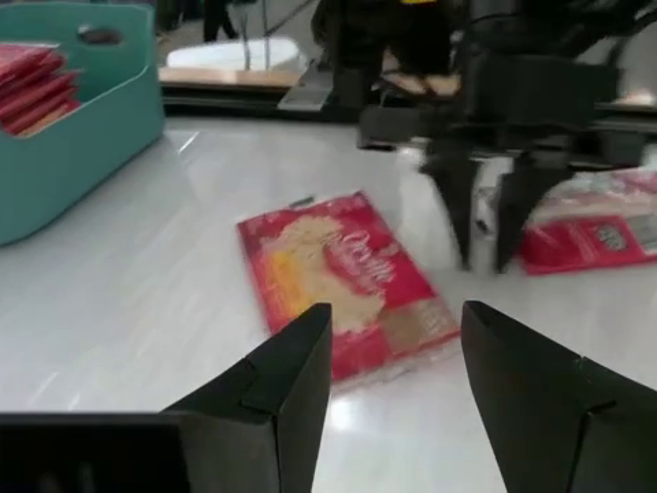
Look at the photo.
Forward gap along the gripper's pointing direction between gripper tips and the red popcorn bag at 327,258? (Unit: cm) About 19 cm along the axis.
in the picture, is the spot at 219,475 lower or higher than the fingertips The spot at 219,475 is lower in the picture.
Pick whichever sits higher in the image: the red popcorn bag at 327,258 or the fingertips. In the image, the red popcorn bag at 327,258 appears higher than the fingertips.
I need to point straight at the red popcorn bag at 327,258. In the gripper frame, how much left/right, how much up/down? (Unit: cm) Move 3 cm to the left and 5 cm down.
